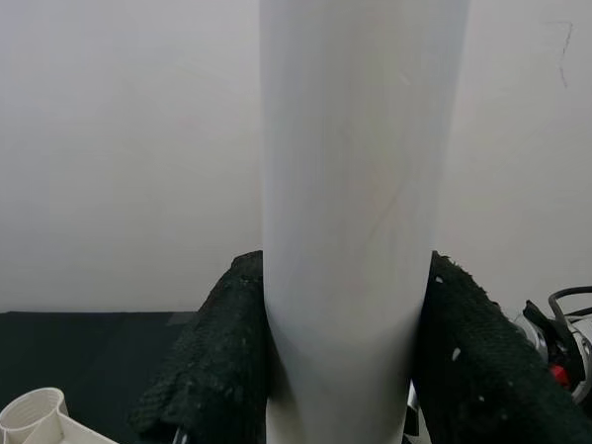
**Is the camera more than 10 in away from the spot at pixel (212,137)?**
yes

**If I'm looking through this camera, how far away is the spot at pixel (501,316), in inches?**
2.6

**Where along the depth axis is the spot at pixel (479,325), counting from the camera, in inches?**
2.5

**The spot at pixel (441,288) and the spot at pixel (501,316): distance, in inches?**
0.4

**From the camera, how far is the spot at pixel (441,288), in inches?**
2.9

